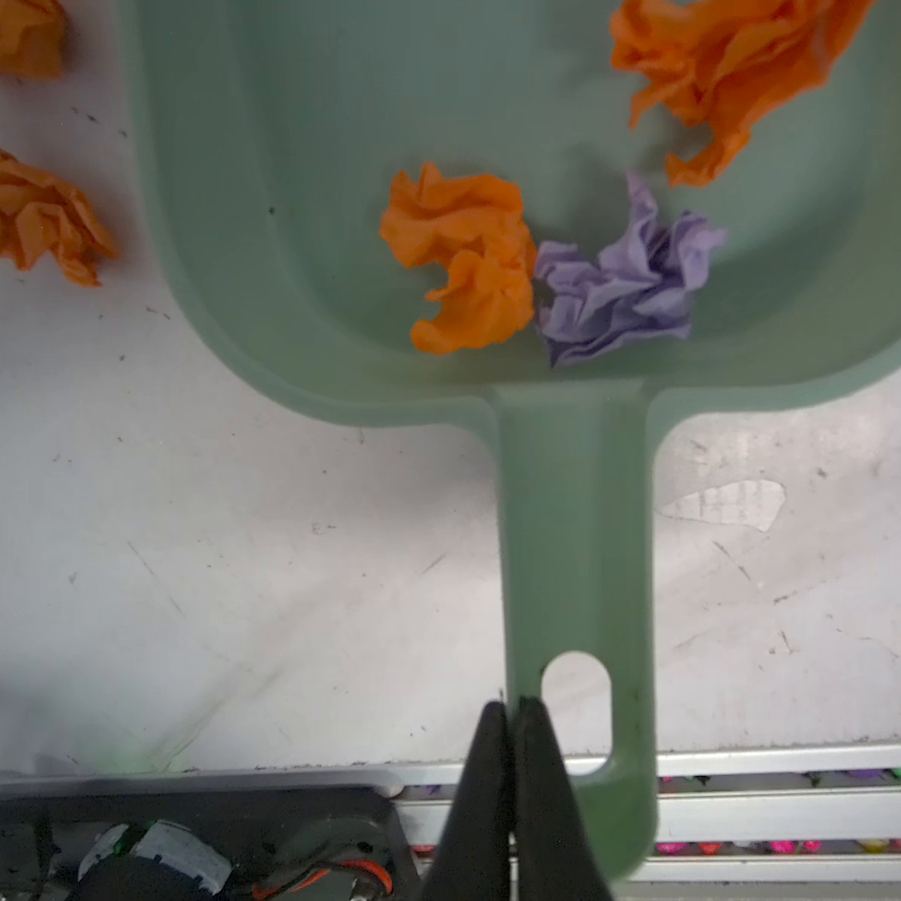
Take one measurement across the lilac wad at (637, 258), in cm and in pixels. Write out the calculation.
True size ≈ 3.8 cm
Endpoints: (543, 280), (725, 239)
Size in pixels = √((725 − 543)² + (280 − 239)²) = 187 px
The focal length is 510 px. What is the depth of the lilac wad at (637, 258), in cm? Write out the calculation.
Depth = focal length × true size / size in pixels = 510 × 3.8 / 187 = 10.4 cm
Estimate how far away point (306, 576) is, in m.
0.156
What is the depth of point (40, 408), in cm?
14.7
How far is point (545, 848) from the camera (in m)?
0.063
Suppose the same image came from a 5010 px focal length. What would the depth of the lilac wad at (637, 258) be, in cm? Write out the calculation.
Depth = focal length × true size / size in pixels = 5010 × 3.8 / 187 = 101.8 cm
